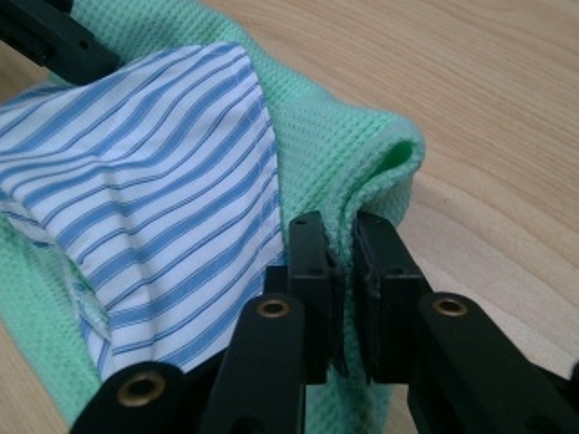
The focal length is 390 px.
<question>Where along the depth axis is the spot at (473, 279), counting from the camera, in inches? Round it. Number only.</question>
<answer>5</answer>
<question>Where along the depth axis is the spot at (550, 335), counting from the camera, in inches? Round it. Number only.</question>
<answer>5</answer>
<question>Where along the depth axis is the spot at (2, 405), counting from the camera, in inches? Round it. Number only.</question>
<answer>5</answer>
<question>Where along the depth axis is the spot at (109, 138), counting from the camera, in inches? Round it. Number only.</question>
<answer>6</answer>
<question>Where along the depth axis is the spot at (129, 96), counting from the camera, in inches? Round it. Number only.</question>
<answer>6</answer>
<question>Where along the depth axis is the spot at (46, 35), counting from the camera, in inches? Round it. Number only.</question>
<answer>5</answer>
